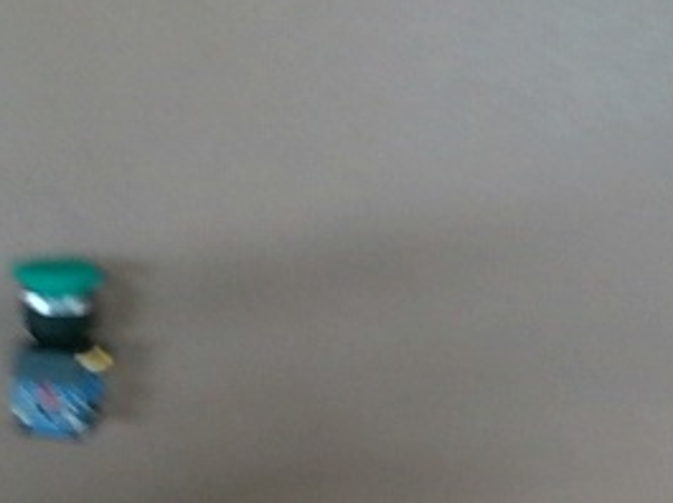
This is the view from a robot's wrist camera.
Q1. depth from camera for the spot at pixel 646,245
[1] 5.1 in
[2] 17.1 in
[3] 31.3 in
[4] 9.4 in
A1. 2

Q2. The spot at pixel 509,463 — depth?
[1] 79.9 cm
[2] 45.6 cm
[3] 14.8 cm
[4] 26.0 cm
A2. 2

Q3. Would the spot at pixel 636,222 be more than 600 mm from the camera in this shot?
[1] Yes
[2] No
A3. 2

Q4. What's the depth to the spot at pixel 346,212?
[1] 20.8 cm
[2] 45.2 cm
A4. 2

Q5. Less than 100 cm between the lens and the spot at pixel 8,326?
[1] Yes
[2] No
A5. 1

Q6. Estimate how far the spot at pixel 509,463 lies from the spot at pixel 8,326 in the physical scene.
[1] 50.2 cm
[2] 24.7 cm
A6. 2

